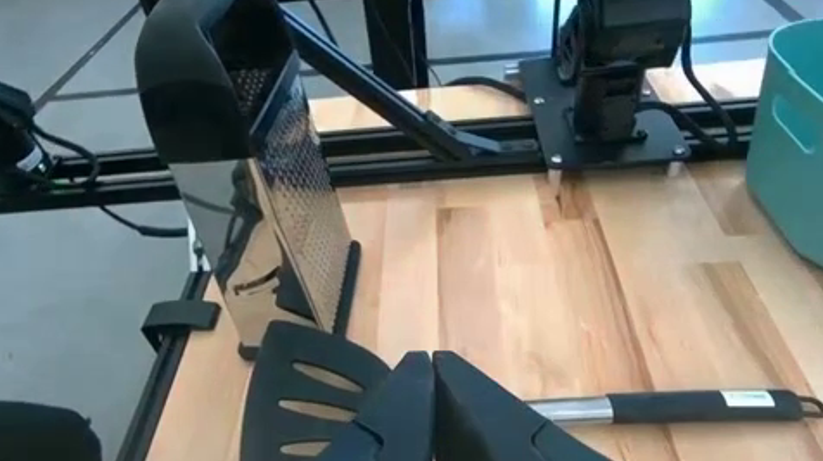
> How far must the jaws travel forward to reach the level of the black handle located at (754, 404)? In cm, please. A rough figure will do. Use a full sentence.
Only counting the approach direction, the black handle located at (754, 404) is forward of the fingertip plane by 18 cm.
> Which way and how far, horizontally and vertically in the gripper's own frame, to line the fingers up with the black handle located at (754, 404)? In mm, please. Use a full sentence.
The in-plane displacement from the gripper axis to the black handle located at (754, 404) amounts to 206 mm to the right and 128 mm down.
